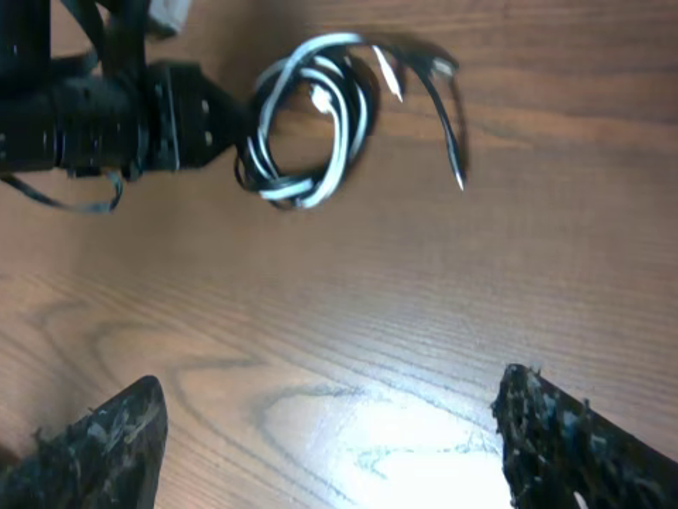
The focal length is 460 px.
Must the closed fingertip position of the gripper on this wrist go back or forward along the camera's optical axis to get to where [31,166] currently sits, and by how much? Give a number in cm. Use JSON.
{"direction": "forward", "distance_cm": 14.5}

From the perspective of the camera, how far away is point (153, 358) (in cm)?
41.4

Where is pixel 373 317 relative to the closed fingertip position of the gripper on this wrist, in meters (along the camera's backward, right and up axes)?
(-0.231, 0.028, -0.010)

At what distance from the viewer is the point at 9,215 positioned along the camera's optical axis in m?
0.526

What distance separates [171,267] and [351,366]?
0.630ft

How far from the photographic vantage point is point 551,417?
7.8 centimetres

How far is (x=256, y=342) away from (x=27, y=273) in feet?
1.063

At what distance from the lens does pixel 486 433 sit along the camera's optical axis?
290 mm

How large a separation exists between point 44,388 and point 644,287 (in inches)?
21.65

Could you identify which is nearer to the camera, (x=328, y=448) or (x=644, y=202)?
(x=644, y=202)

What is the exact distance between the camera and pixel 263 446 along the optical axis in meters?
0.359

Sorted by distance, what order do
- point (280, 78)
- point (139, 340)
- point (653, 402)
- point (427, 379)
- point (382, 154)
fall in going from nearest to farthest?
1. point (653, 402)
2. point (427, 379)
3. point (382, 154)
4. point (280, 78)
5. point (139, 340)

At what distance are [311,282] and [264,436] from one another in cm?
12.8

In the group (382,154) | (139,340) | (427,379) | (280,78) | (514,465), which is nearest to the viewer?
(514,465)

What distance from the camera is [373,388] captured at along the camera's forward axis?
323mm

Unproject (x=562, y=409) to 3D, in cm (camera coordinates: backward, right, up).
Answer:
(-7.7, 3.7, -2.6)

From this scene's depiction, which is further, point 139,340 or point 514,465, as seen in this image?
point 139,340

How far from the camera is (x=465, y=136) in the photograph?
30.6 cm

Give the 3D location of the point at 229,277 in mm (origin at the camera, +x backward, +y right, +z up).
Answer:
(-382, -92, -19)

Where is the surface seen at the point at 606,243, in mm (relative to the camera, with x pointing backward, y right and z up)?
(-269, 154, 6)

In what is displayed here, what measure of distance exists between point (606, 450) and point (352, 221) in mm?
278

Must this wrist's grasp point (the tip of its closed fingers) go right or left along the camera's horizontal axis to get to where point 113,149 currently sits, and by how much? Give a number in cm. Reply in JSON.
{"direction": "left", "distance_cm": 12.9}

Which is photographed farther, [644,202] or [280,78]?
[280,78]

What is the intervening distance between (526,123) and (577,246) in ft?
0.270

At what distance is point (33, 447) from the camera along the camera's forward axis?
0.483 metres

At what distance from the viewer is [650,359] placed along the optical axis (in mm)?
257

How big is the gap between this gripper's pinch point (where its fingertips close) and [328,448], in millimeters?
263
